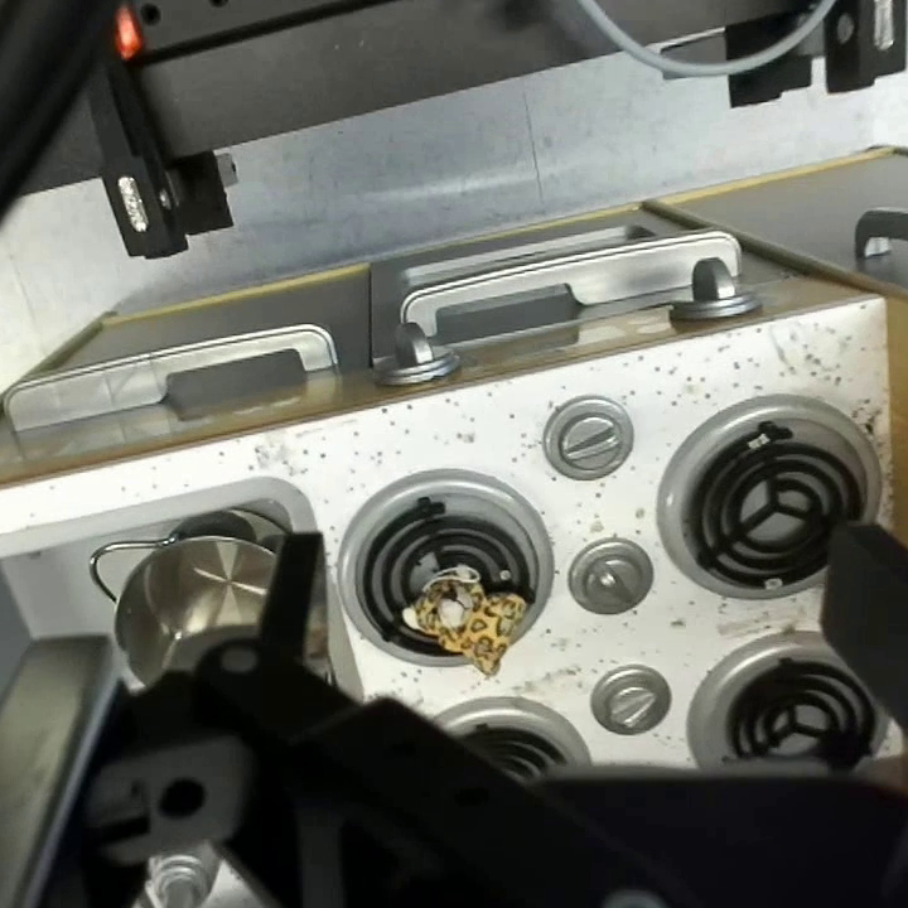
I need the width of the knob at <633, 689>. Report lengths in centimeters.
5.1 cm
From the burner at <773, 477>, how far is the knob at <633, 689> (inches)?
6.3 in
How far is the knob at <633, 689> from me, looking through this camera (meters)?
0.590 m
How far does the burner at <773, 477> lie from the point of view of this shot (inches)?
21.4 in
